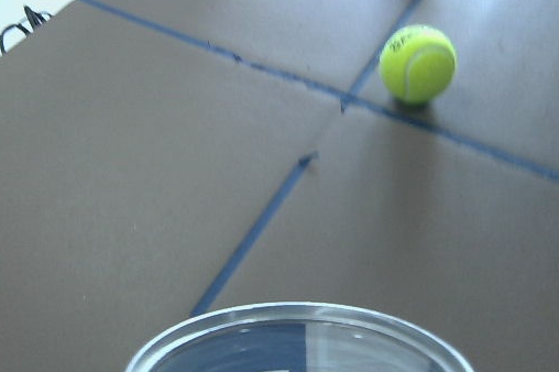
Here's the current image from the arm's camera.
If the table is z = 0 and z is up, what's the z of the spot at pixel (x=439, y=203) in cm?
0.0 cm

